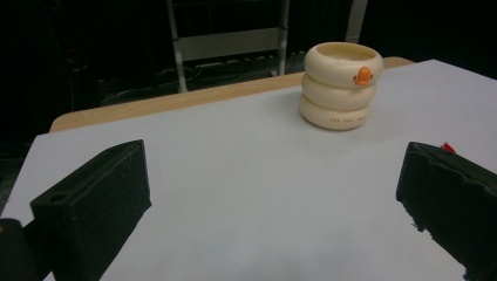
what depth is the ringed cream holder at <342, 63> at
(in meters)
roughly 0.312 meters
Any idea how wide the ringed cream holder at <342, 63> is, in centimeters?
roughly 9.7 centimeters
